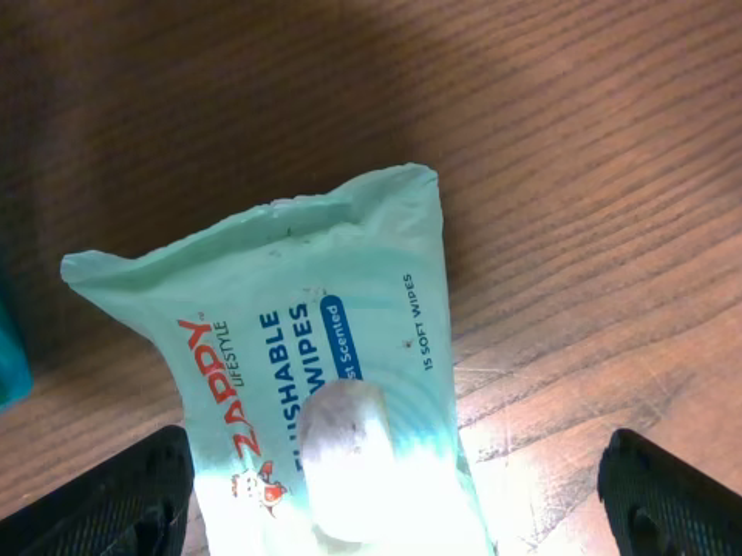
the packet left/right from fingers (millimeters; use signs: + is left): 20
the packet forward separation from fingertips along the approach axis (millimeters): 17
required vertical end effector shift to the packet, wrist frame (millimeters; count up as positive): 23
